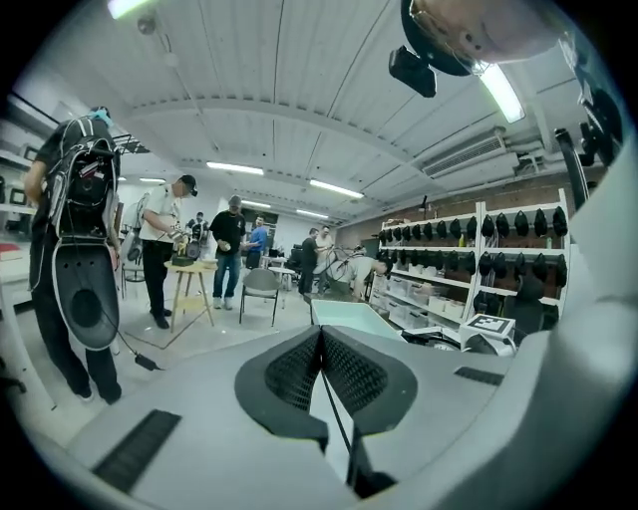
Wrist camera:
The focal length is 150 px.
What's the depth to point (432, 256)? Roughly is fine.

1.9 metres

How far does point (250, 147) lie from the point of view of this shot? Roughly is fine.

2.6 metres

Find the distance between point (229, 127) and the camera. Roughly is fine.

1.9 metres

Which is nearer in depth, point (414, 147) or point (367, 162)?

point (414, 147)

Work out how far point (389, 137) is from the camera's viewpoint. Roughly is fine.

1.8 metres

